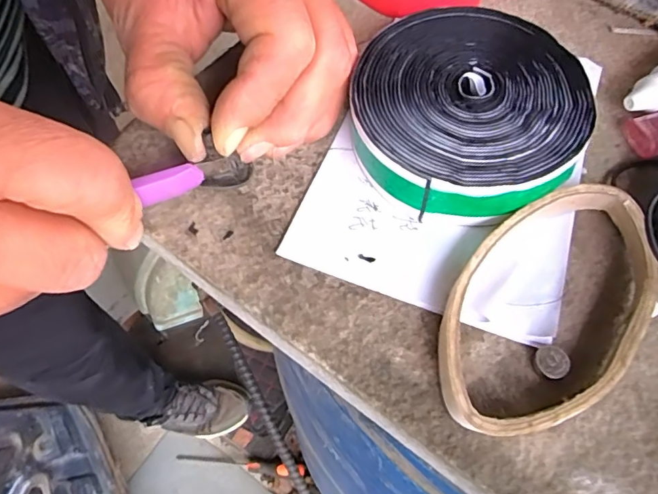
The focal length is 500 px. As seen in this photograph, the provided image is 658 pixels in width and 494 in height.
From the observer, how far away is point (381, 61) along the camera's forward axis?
0.682 ft

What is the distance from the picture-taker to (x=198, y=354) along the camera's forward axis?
1.164 m

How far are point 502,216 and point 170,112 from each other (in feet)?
0.432

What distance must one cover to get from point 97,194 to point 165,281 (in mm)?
830

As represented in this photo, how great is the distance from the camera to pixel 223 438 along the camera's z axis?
1070 mm

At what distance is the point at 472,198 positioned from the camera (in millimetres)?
179

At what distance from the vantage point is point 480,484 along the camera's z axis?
0.505 ft

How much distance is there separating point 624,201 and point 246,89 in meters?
0.147

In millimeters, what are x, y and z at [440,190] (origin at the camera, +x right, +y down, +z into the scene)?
(41, -21, 180)

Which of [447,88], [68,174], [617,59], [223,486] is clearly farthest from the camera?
[223,486]

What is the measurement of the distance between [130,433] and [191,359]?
0.192m

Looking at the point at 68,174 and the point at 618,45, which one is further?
the point at 618,45

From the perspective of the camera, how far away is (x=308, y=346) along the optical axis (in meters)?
0.176

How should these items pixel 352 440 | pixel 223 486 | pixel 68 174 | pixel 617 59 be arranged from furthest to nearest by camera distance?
pixel 223 486 → pixel 352 440 → pixel 617 59 → pixel 68 174

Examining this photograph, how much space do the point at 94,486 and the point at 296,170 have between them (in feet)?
3.208

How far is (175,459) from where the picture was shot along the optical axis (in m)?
1.049

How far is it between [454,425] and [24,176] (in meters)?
0.149

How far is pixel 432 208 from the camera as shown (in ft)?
0.625

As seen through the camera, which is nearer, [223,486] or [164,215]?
[164,215]

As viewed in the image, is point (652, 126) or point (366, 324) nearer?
point (366, 324)

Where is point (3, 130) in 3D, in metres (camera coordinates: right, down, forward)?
(-0.088, -0.031, 0.138)

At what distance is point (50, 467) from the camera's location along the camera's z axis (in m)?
0.977

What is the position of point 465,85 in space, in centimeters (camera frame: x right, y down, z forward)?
(5.5, -6.5, 19.9)
